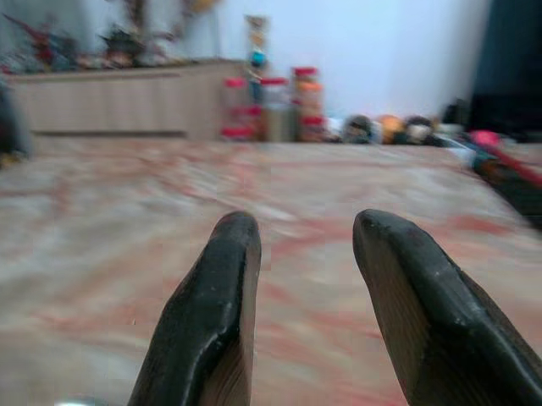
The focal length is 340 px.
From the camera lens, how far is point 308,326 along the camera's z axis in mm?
278

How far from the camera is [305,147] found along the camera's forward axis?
843mm

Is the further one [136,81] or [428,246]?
[136,81]

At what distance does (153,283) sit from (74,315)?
69 millimetres

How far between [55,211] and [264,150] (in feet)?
1.525

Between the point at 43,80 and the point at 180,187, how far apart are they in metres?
0.650

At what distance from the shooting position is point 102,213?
473 millimetres

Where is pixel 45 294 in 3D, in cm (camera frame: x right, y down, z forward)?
(-20.8, 8.9, 31.4)

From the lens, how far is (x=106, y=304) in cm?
29.9

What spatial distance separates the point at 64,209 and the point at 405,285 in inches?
21.01

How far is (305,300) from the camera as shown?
30.5 centimetres

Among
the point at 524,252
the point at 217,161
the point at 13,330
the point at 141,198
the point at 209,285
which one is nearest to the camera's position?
the point at 209,285

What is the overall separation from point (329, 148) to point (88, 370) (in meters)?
0.717

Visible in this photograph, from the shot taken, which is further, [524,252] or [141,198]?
[141,198]

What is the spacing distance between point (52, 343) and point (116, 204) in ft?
0.895

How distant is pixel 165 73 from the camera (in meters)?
0.866

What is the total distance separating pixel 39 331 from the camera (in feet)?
0.891

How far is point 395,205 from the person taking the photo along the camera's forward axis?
503 mm

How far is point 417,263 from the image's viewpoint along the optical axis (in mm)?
67

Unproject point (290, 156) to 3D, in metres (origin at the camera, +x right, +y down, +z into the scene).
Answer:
(0.044, -0.095, 0.795)

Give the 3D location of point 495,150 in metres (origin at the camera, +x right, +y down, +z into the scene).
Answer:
(0.569, -0.121, 0.863)

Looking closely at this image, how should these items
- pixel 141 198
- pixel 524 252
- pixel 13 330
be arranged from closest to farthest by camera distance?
pixel 13 330 < pixel 524 252 < pixel 141 198

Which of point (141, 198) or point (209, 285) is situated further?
point (141, 198)
